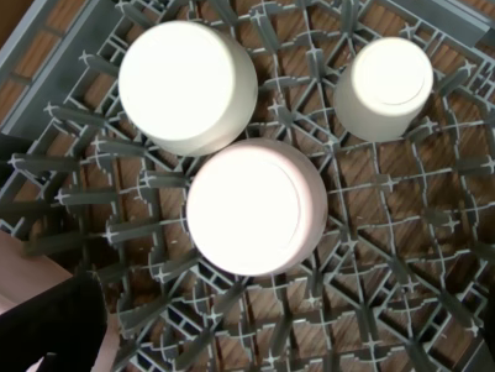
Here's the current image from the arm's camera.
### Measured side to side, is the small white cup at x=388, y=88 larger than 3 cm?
Yes.

